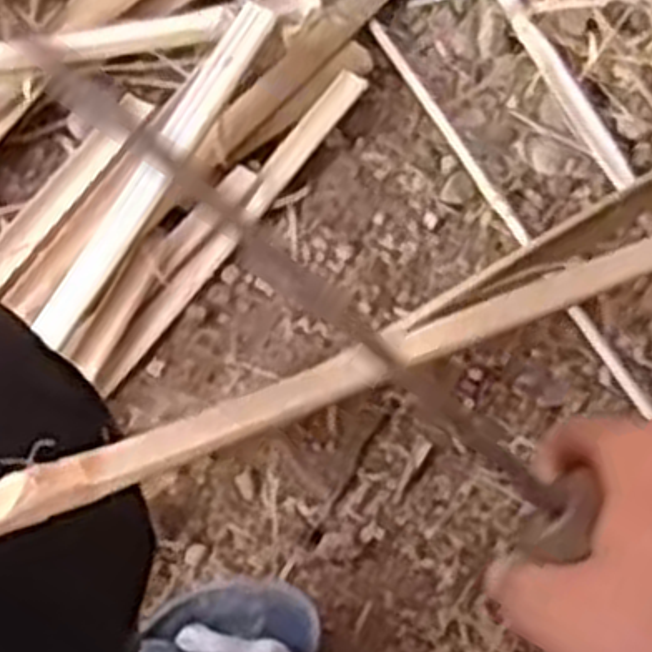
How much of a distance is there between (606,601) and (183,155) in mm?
580

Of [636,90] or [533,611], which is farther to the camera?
[636,90]

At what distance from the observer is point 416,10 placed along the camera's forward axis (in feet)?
3.174

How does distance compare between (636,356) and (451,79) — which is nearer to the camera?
(636,356)

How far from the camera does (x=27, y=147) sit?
0.924 m

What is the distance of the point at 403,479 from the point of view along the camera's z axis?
826 millimetres

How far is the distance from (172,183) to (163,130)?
3.8 centimetres

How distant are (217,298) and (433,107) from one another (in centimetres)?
22.2

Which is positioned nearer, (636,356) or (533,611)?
(533,611)

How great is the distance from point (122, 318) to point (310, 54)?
0.789 ft

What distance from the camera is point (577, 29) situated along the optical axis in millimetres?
934

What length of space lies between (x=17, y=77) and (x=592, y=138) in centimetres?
41.6

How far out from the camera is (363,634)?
0.788 m

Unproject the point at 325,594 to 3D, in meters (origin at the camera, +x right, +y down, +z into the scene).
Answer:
(0.000, 0.165, 0.800)

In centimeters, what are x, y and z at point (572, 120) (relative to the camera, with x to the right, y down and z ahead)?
(17.8, -14.8, 91.7)

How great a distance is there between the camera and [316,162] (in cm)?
92.2

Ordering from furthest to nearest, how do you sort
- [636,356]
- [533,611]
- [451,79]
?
1. [451,79]
2. [636,356]
3. [533,611]

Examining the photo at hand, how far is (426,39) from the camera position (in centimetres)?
96.1

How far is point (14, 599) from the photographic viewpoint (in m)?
0.425

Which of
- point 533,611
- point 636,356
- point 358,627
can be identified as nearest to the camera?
point 533,611

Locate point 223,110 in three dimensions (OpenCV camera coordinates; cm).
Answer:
(-7.1, -15.0, 89.5)

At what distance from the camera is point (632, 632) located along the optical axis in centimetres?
34.2

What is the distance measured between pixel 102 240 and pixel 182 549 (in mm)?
209
